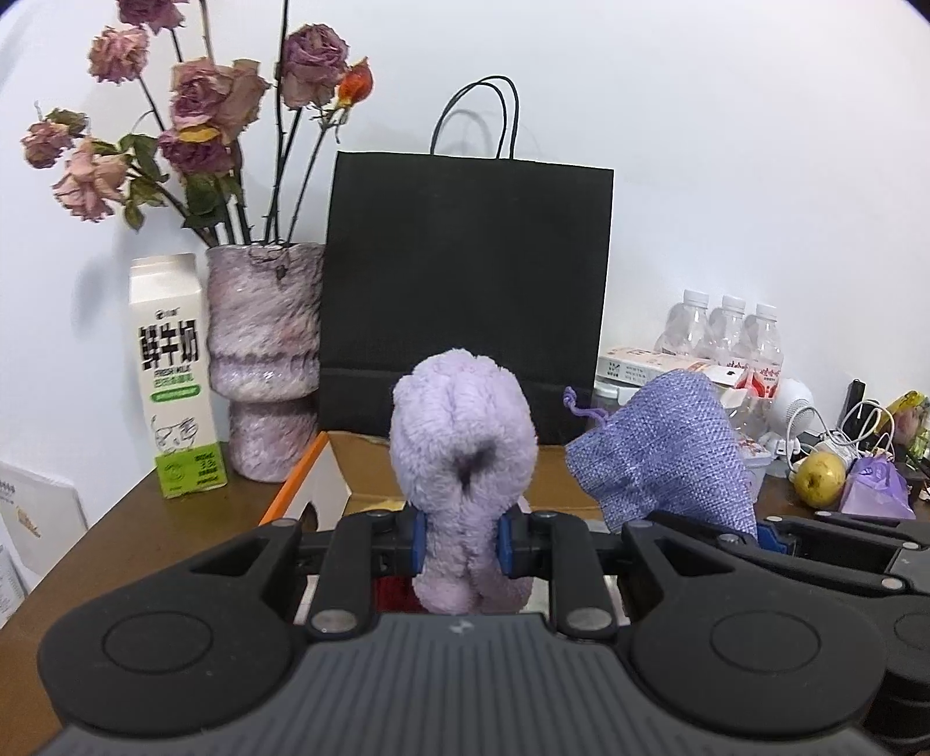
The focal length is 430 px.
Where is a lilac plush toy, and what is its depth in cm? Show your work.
Position in the image: (461, 453)
Opposite edges: (398, 481), (530, 481)
Size in pixels = 530 − 398 = 132 px
True size ≈ 3.7 cm
Depth = focal length × true size ÷ size in pixels = 430 × 3.7 ÷ 132 = 12.1 cm
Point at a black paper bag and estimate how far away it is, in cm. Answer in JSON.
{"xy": [466, 292], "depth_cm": 37.2}
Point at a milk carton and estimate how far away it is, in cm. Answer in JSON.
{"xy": [175, 377], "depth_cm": 34.0}
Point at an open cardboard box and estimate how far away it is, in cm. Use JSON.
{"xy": [373, 470], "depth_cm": 39.6}
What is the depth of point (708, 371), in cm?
37.8
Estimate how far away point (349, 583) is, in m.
0.070
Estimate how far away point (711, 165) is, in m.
0.437
